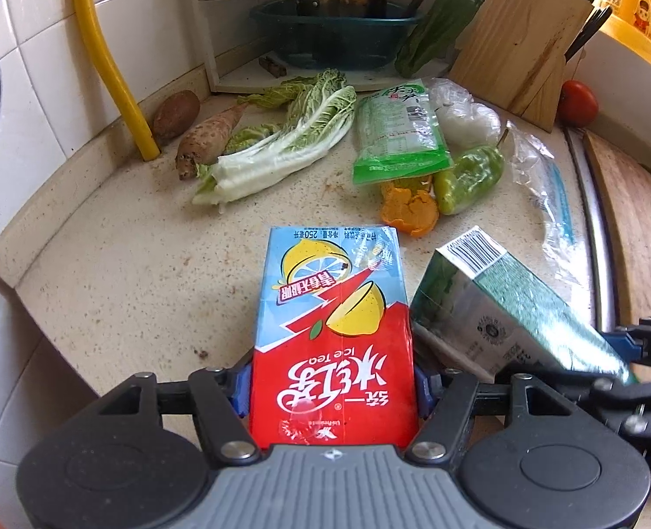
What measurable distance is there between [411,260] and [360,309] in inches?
3.31

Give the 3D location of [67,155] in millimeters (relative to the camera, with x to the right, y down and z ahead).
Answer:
(-237, -103, 217)

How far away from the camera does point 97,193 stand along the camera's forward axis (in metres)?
0.247

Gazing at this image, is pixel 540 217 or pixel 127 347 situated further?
pixel 540 217

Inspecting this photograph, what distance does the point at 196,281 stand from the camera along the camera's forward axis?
0.191 meters

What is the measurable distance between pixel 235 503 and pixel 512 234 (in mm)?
240

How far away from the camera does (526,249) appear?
8.18 inches

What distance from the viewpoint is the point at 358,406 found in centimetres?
10.8

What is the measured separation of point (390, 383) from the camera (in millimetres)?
112

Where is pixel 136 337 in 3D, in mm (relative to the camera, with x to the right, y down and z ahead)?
(-114, 42, 169)

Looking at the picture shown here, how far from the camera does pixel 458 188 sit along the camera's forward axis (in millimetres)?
195

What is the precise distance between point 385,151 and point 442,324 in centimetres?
14.1

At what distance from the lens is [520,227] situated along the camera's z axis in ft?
0.720

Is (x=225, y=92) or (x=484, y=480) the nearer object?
(x=484, y=480)

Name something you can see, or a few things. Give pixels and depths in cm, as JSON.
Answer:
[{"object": "speckled worktop", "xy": [133, 272], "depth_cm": 19.5}, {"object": "dark green basin", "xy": [330, 33], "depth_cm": 28.9}]

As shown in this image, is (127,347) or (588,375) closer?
(588,375)

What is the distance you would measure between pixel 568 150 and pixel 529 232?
0.654 ft

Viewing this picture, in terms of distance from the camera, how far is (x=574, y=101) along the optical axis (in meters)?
0.300
